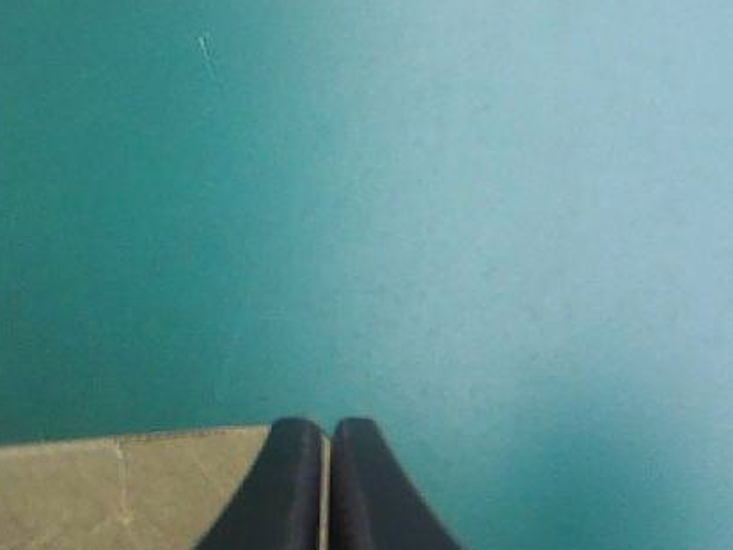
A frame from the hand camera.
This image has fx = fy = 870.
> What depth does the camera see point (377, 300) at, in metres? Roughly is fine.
0.28 m
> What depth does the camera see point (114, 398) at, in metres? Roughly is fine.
0.30 m
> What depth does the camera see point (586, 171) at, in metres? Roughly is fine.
0.27 m
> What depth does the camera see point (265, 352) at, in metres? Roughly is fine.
0.29 m
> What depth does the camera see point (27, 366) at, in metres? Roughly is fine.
0.31 m
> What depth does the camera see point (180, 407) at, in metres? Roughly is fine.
0.29 m
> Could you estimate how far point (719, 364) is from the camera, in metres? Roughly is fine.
0.25 m
